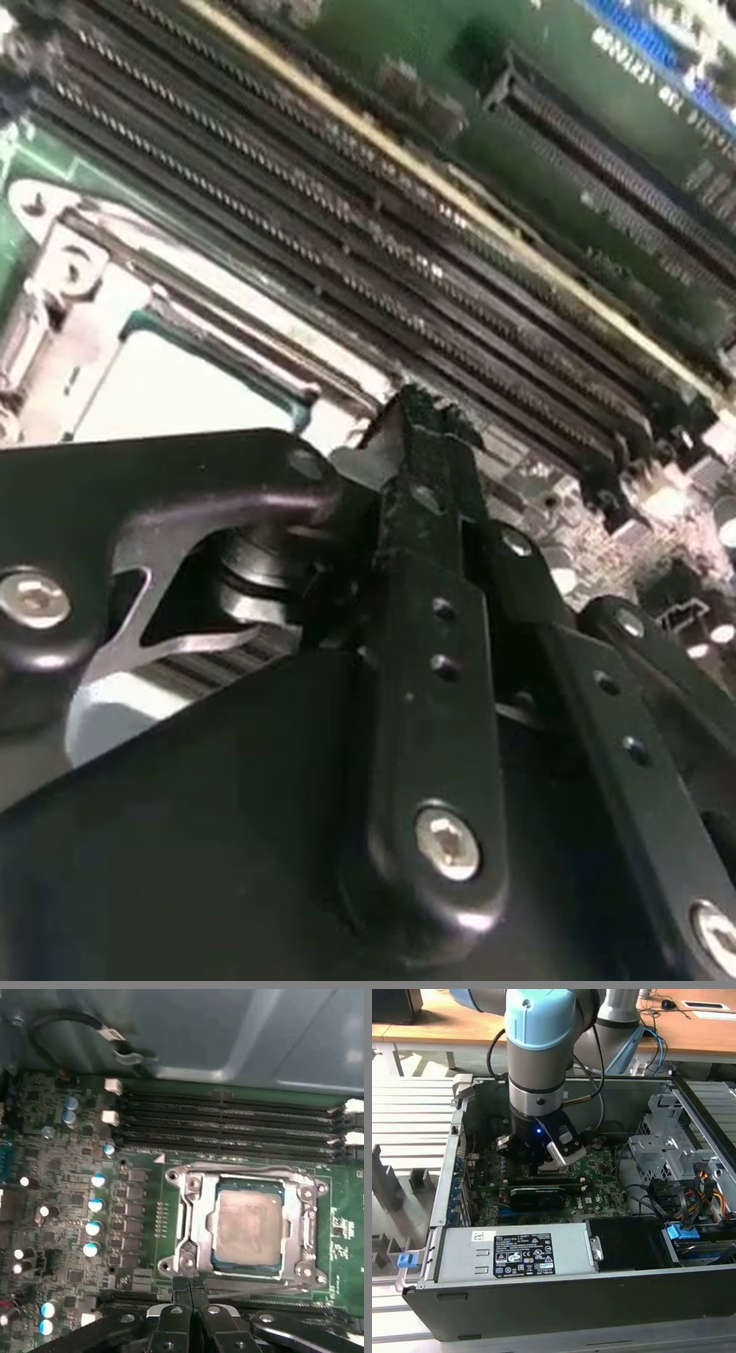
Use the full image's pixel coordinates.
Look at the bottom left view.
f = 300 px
Question: If I drew a straight line from the motherboard at x=65, y=1217 to the cpu cover at x=195, y=1217, how long would it be?
Answer: about 3.1 inches

Question: Now find how far the point at x=5, y=1125 is from the point at x=9, y=1273.
Answer: about 3.5 inches

Question: Give me the range from the camera to the motherboard at x=65, y=1217.
Answer: about 7.1 inches

Question: So how far away from us is the point at x=32, y=1194 in this picture?
Answer: about 7.2 inches

Question: I'd like the distance from the camera to the cpu cover at x=195, y=1217.
Answer: about 7.1 inches

Question: Would you say the point at x=186, y=1320 lies more than 8 inches from where the camera is? Reply YES or NO.
Answer: NO

Question: how far between the point at x=57, y=1057 and the point at x=102, y=1029
Answer: about 1.7 inches

